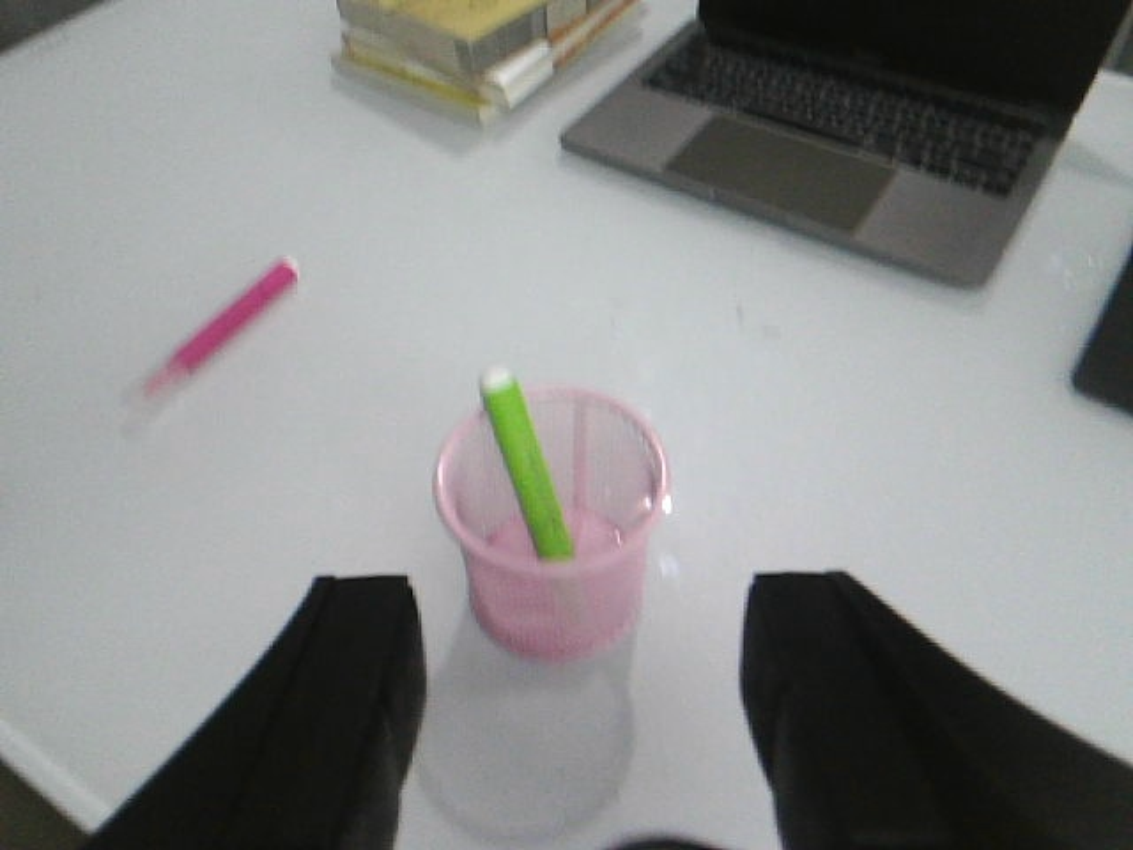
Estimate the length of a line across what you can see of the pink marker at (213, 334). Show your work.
Actual size ≈ 11.6 cm
Opposite edges: (142, 397), (294, 265)
Size in the image = √((294 - 142)² + (397 - 265)²) = 201 px
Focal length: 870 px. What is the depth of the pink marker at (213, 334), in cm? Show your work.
Depth = focal length · actual size / size in the image = 870 · 11.6 / 201 = 50.2 cm
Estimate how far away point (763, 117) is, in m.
0.624
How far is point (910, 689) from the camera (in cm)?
8.5
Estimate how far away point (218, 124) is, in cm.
65.0
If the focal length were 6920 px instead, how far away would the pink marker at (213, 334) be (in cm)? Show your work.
Depth = focal length · actual size / size in the image = 6920 · 11.6 / 201 = 399.4 cm
